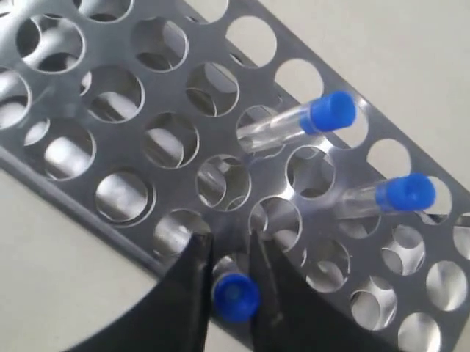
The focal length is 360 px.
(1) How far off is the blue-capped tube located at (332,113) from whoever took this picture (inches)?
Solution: 4.5 in
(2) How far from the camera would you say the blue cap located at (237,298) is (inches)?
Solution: 3.8 in
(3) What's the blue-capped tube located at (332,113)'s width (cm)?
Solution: 1.1 cm
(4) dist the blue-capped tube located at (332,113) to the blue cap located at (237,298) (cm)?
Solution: 6.2 cm
